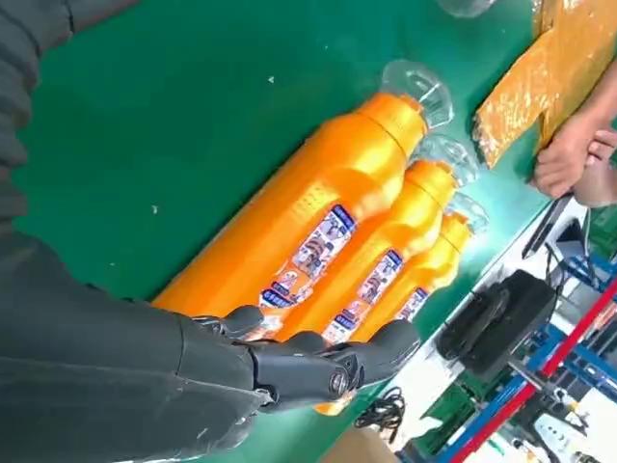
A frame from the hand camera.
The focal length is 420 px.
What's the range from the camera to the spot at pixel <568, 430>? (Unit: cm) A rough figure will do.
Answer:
roughly 314 centimeters
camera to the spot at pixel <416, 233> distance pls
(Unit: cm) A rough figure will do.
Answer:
roughly 36 centimeters
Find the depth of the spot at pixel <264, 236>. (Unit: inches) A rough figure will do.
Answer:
roughly 11 inches
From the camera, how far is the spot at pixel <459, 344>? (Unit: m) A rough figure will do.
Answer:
roughly 0.79 meters
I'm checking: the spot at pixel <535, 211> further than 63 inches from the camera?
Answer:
no
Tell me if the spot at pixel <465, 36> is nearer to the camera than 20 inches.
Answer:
yes
